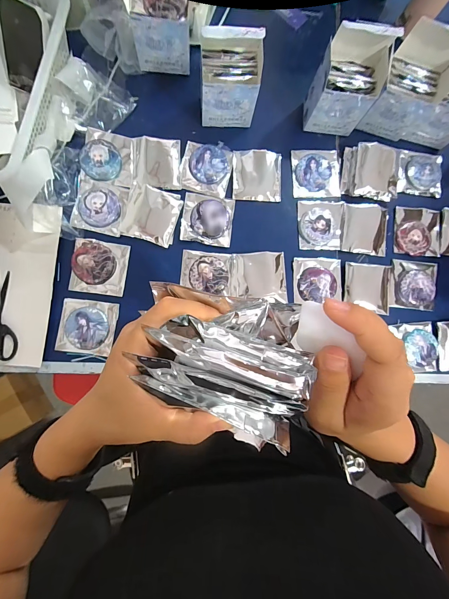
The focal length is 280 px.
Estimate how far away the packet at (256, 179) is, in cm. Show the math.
Edges: (256, 149), (256, 201)
True size ~ 10.0 cm
Apparent size = 201 - 149 = 52 px
Distance = focal length * true size / apparent size = 280 * 10.0 / 52 = 53.8 cm
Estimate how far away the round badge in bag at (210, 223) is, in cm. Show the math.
Edges: (182, 216), (232, 225)
True size ~ 9.6 cm
Apparent size = sqrt((232 - 182)**2 + (225 - 216)**2) = 51 px
Distance = focal length * true size / apparent size = 280 * 9.6 / 51 = 52.7 cm
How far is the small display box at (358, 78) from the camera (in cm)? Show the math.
Edges: (373, 23), (326, 134)
True size ~ 21.4 cm
Apparent size = sqrt((373 - 326)**2 + (134 - 23)**2) = 121 px
Distance = focal length * true size / apparent size = 280 * 21.4 / 121 = 49.5 cm
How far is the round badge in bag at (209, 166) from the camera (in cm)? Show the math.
Edges: (221, 143), (221, 199)
True size ~ 10.6 cm
Apparent size = 199 - 143 = 56 px
Distance = focal length * true size / apparent size = 280 * 10.6 / 56 = 53.0 cm
